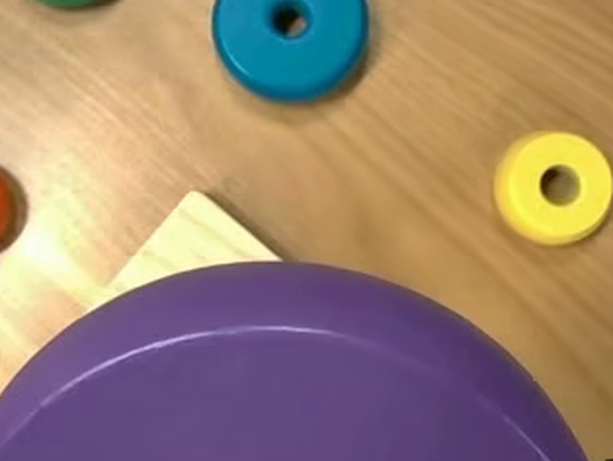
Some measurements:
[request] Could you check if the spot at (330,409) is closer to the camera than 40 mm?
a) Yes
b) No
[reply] b
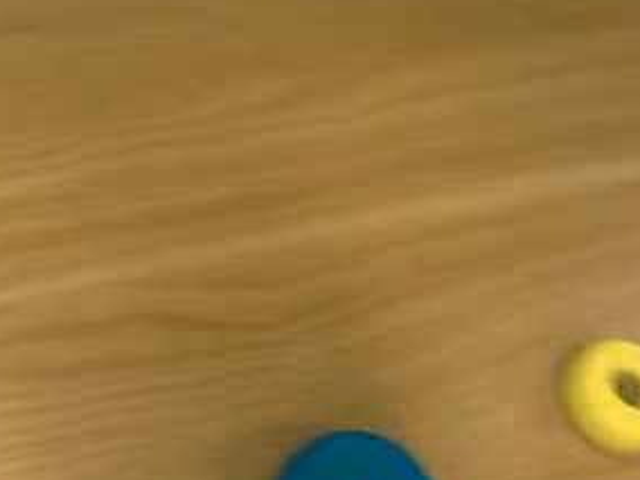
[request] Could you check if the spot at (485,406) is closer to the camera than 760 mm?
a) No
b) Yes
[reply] b
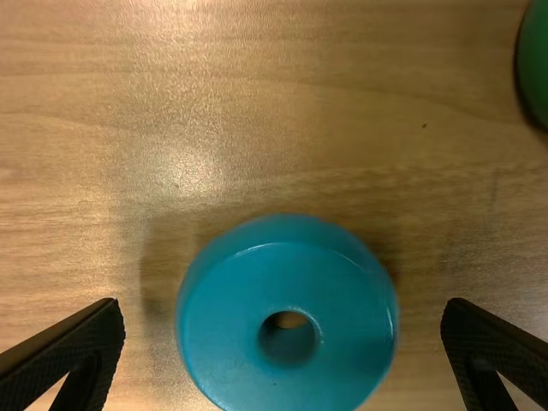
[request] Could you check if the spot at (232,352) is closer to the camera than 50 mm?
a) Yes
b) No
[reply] b
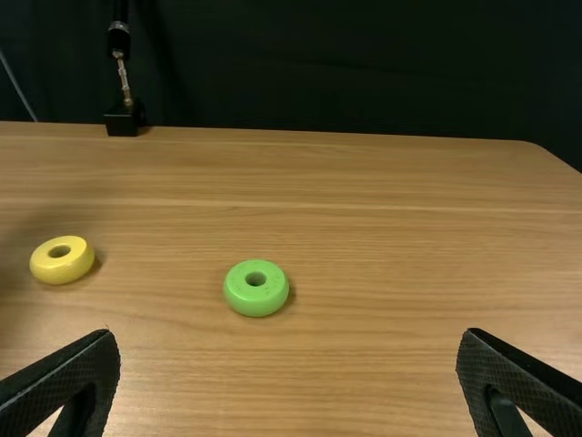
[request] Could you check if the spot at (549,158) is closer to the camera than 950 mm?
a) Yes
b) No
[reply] a
